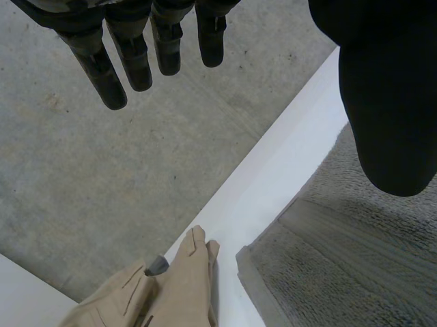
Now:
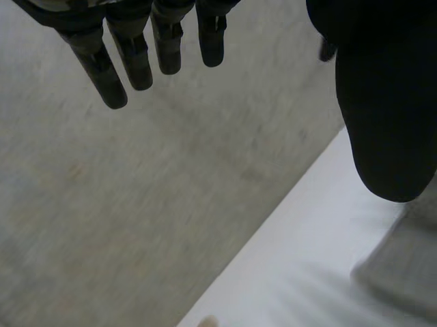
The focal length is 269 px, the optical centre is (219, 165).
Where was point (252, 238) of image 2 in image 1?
[240, 164]
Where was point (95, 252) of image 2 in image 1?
[84, 182]
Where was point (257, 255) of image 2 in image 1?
[244, 176]
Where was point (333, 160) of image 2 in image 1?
[322, 80]
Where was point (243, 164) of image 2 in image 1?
[229, 90]
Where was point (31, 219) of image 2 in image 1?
[14, 151]
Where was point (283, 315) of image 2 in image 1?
[265, 215]
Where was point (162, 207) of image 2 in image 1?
[148, 136]
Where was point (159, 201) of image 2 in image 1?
[144, 130]
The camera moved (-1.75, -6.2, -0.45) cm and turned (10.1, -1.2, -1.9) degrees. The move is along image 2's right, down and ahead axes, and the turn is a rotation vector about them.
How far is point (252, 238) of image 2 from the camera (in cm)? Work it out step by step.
In image 1: (240, 164)
Lens distortion: small
Corrected for the turn = (240, 164) rotated by (-10.1, 1.2, 1.9) degrees = (245, 213)
Shift in y = 213 - 238 = -25 px
Pixels from centre = 213 - 165 = 48 px
Depth = (focal length * move down - pixels from centre * move ahead) / shift = (269 * (-6.2) - 48 * (-0.45)) / (-25) = (-1667.8 - (-21.6)) / (-25) = -1646.2 / (-25) = 65.8 cm
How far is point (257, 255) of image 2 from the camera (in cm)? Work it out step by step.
In image 1: (244, 176)
Lens distortion: small
Corrected for the turn = (244, 176) rotated by (-10.1, 1.2, 1.9) degrees = (249, 225)
Shift in y = 225 - 255 = -30 px
Pixels from centre = 225 - 165 = 60 px
Depth = (focal length * move down - pixels from centre * move ahead) / shift = (269 * (-6.2) - 60 * (-0.45)) / (-30) = (-1667.8 - (-27)) / (-30) = -1640.8 / (-30) = 54.7 cm
